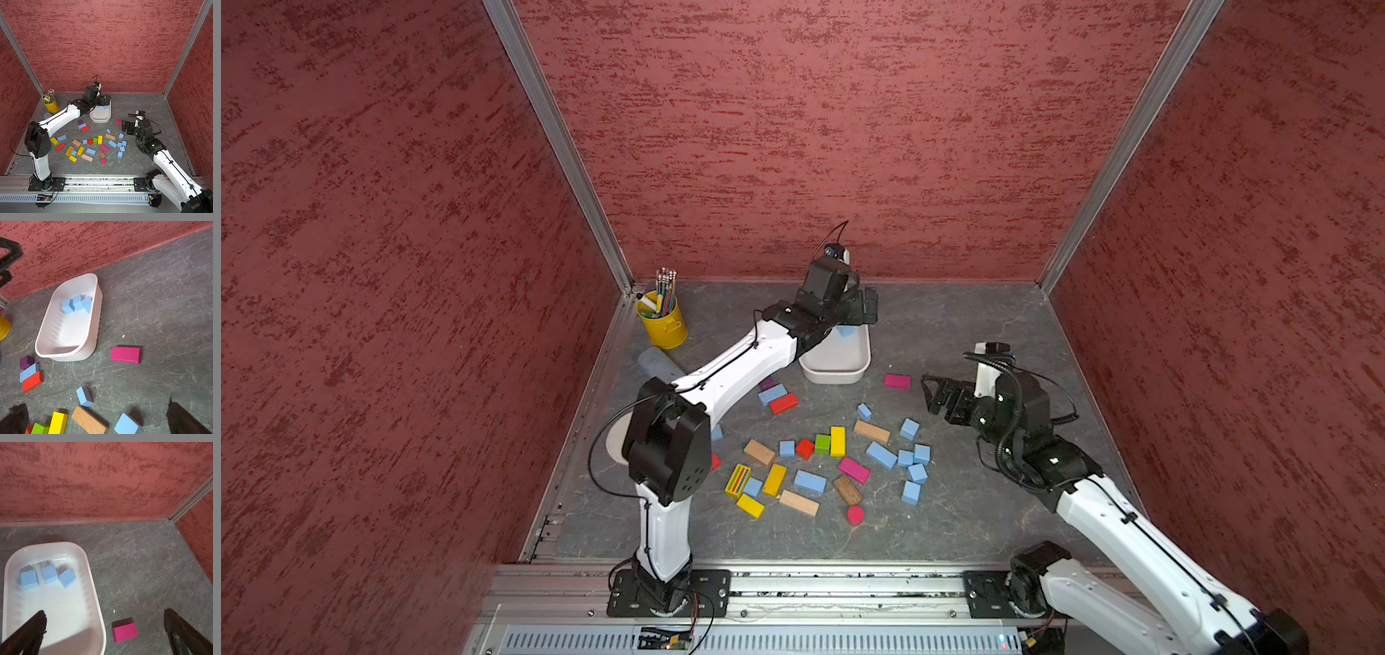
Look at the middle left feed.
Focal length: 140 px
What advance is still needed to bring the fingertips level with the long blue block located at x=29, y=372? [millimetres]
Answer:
258
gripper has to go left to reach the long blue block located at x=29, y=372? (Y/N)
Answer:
Y.
